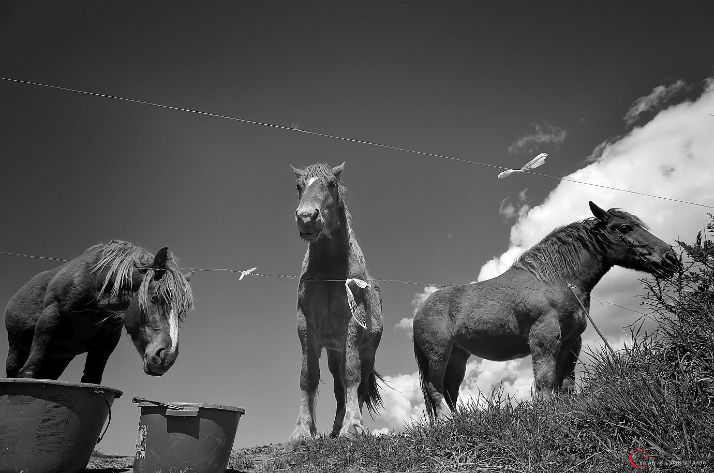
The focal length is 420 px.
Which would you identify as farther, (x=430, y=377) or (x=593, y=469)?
(x=430, y=377)

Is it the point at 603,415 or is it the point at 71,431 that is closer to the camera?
the point at 603,415

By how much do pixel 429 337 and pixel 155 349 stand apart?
3.45 meters

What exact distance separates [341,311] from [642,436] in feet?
12.3

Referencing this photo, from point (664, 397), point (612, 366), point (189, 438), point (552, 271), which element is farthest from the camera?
point (552, 271)

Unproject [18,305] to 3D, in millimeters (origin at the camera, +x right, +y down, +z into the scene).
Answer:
(-4636, 940, 5824)

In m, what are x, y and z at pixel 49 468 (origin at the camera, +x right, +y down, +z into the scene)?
(-2.83, 2.14, 3.91)

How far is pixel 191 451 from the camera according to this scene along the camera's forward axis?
3881 mm

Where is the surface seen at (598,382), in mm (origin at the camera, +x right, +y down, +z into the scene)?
(1831, 1105, 3223)

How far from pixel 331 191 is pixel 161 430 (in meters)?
3.45

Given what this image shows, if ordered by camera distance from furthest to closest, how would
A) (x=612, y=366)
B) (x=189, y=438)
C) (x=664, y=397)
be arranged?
(x=189, y=438)
(x=612, y=366)
(x=664, y=397)

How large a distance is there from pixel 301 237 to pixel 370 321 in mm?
1544

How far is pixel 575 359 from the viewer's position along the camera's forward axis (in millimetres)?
5332

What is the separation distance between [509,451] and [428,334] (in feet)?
9.67

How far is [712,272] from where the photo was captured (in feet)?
8.35

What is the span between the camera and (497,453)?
3.14m

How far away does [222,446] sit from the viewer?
13.4 feet

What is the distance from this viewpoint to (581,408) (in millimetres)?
3008

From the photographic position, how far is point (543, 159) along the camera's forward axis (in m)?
5.28

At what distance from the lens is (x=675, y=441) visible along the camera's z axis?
229 cm

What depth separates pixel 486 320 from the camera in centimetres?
552

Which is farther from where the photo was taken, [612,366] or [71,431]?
[71,431]

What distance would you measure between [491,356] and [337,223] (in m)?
2.76
